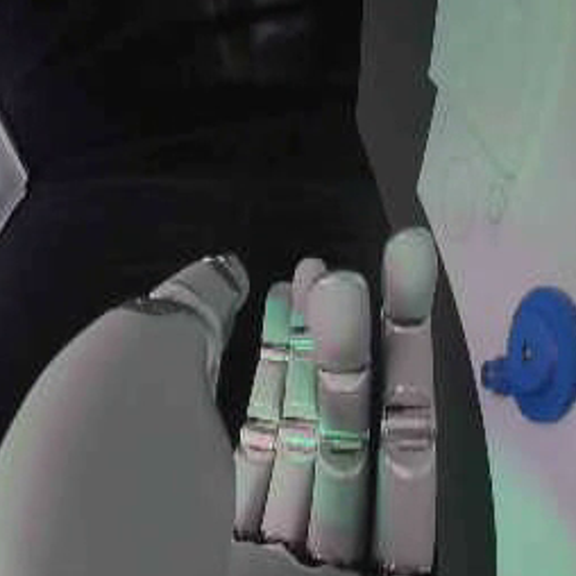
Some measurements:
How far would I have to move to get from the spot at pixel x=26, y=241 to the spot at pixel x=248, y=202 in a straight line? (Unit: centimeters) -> 99.9 centimetres
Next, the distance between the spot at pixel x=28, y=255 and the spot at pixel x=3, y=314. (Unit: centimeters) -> 24.3 centimetres
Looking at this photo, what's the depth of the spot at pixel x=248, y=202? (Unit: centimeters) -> 98.5 centimetres
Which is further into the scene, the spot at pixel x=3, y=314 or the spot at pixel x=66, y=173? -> the spot at pixel x=66, y=173
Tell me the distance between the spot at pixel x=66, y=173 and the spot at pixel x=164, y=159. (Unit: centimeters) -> 57.4 centimetres
